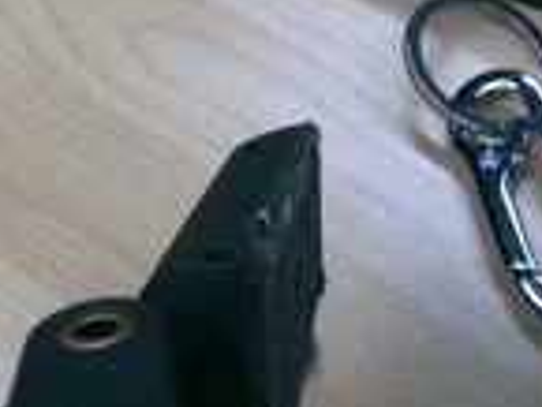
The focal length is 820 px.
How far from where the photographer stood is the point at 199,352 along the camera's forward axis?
75mm

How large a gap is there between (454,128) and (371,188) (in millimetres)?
17

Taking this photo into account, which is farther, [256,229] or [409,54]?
[409,54]

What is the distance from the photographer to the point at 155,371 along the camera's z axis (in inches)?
2.59

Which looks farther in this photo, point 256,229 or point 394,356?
point 394,356

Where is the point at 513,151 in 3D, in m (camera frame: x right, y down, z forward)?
(0.041, -0.009, 0.131)

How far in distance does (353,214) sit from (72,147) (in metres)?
0.051

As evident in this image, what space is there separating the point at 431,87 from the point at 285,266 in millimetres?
64

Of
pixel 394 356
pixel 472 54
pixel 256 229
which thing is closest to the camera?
pixel 256 229

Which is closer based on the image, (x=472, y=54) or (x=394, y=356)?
(x=394, y=356)

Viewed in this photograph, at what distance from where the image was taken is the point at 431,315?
127 mm

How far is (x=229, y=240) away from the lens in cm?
7.6

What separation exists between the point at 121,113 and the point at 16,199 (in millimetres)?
23

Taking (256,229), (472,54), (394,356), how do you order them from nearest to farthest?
(256,229), (394,356), (472,54)

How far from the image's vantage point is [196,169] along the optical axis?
145 millimetres

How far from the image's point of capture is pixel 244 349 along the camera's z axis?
0.074 metres

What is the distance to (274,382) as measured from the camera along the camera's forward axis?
0.078 m

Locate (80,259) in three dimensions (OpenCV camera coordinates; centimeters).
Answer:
(-3.0, 0.9, 14.1)

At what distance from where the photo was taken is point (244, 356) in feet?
0.245

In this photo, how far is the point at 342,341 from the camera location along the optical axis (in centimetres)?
12.8

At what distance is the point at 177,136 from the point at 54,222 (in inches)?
0.97

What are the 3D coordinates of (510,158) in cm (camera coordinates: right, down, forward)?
(4.0, -0.7, 13.1)
